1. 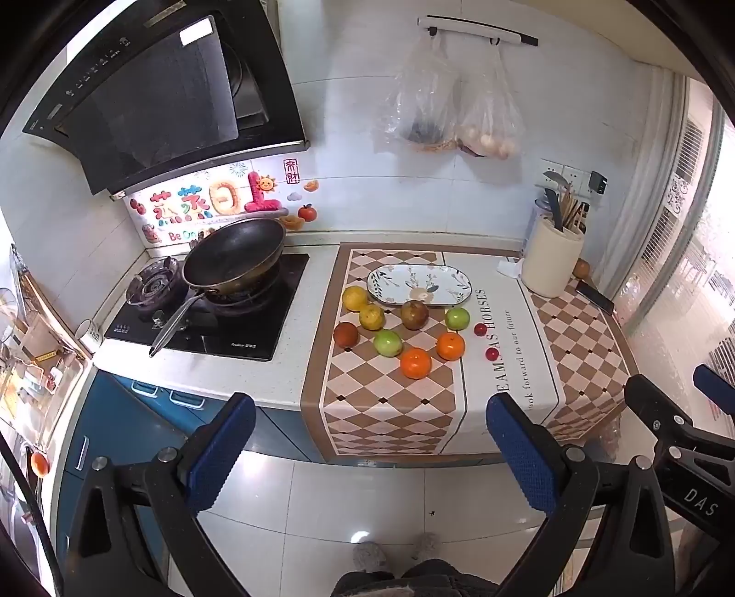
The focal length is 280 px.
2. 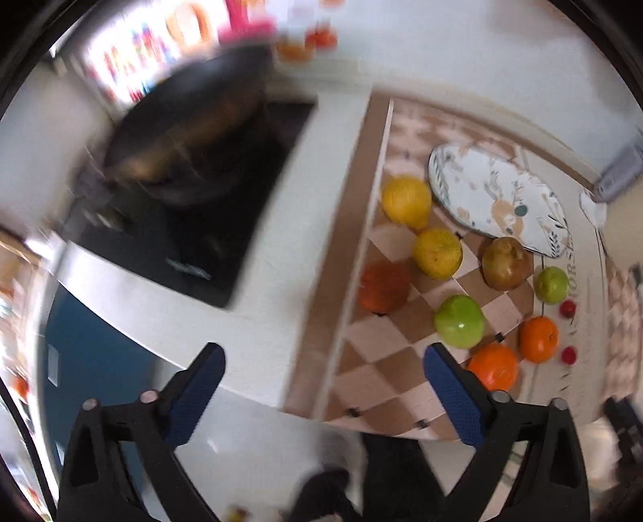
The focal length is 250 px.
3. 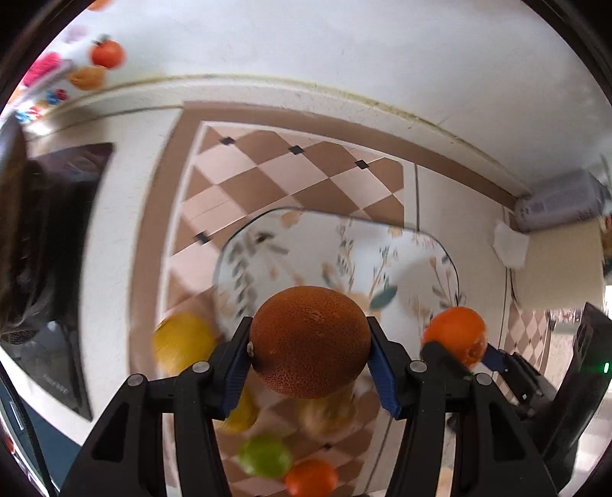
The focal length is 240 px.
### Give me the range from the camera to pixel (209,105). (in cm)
24.1 centimeters

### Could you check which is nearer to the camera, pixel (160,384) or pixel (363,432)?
pixel (160,384)

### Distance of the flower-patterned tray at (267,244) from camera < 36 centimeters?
yes

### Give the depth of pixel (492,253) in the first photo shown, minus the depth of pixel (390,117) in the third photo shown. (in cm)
62.1 centimeters

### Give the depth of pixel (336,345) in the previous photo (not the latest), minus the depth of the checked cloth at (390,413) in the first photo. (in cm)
-25.8 centimeters

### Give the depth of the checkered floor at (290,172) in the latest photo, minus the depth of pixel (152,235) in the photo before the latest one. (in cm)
-7.2 centimeters

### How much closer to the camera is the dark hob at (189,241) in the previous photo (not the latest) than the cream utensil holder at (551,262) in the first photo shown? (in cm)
33.1 centimeters

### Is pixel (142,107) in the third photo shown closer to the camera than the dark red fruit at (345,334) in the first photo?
yes

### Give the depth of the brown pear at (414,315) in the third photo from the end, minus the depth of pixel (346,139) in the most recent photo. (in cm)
35.8 centimeters

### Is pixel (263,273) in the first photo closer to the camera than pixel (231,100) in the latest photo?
no

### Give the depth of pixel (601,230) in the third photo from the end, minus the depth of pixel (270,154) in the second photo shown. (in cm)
40.1 centimeters

